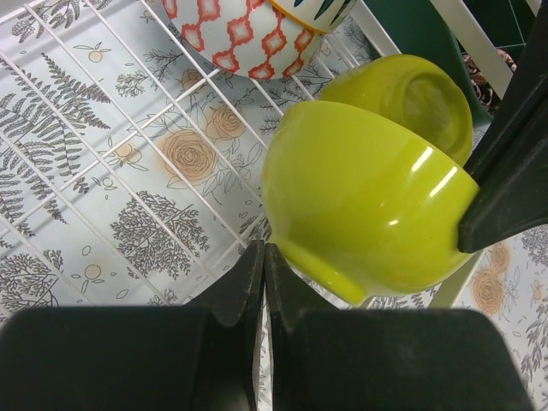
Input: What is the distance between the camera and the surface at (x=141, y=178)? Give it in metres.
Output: Approximately 0.225 m.
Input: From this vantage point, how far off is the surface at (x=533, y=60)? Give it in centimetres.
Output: Approximately 11.7 cm.
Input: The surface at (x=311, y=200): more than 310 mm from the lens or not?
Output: No.
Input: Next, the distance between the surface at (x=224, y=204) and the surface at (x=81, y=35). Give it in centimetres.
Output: Approximately 14.9 cm.
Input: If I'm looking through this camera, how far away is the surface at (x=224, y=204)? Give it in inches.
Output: Approximately 9.6 in.
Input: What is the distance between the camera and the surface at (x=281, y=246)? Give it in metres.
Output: Approximately 0.143 m.
